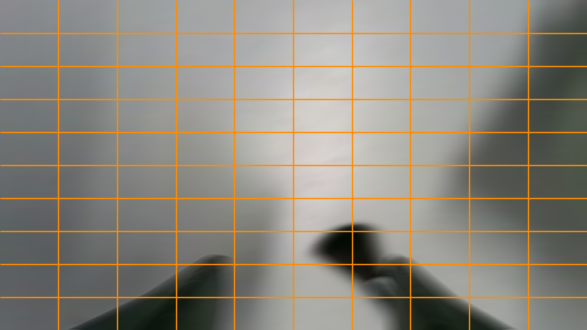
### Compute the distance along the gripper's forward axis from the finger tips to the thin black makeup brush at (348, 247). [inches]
About 2.6 inches

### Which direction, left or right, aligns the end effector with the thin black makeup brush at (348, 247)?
Right

